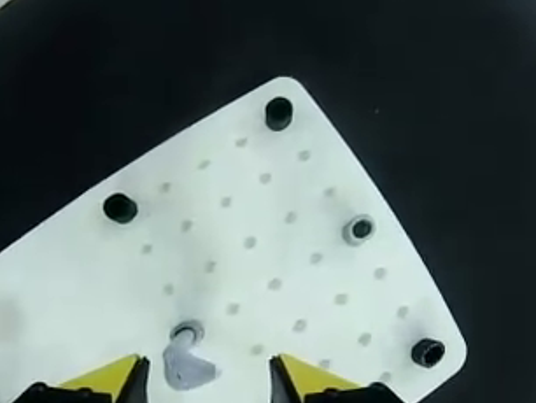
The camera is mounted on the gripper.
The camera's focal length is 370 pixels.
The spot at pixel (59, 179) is 0 centimeters above the tabletop.
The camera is 16 centimeters above the tabletop.
